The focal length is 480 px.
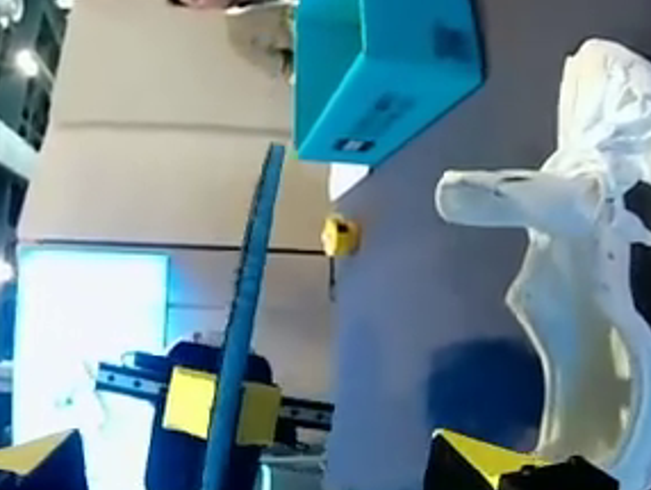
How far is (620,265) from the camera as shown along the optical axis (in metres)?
0.205

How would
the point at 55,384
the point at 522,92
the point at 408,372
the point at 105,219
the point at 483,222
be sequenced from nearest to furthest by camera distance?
the point at 483,222, the point at 522,92, the point at 408,372, the point at 55,384, the point at 105,219

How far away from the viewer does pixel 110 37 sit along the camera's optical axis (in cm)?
217.8

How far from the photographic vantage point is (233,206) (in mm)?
2117

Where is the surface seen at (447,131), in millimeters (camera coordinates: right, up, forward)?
(153, 140, 572)

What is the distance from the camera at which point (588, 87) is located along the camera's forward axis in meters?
0.258

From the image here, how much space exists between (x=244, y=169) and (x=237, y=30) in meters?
0.681

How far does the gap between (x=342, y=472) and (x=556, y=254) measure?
0.770 metres

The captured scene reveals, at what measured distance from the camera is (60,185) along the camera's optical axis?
1934 mm

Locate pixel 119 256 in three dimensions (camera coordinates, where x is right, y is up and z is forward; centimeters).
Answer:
(-82.7, -4.2, 180.7)

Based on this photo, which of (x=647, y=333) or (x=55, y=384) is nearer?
(x=647, y=333)

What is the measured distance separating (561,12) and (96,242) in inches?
76.16

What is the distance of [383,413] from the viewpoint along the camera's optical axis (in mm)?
719

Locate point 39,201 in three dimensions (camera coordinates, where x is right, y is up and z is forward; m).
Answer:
(-1.273, 0.208, 1.875)

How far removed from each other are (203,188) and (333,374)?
4.468 ft

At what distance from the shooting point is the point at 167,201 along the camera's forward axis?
6.707 ft

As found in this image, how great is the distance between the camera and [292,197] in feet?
7.152

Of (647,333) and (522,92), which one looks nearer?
(647,333)

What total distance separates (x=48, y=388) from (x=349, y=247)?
1.458 metres

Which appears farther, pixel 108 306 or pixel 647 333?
pixel 108 306

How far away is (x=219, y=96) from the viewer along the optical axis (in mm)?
2271

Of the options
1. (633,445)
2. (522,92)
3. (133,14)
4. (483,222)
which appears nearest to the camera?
(633,445)

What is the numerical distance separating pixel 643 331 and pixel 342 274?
79.1cm
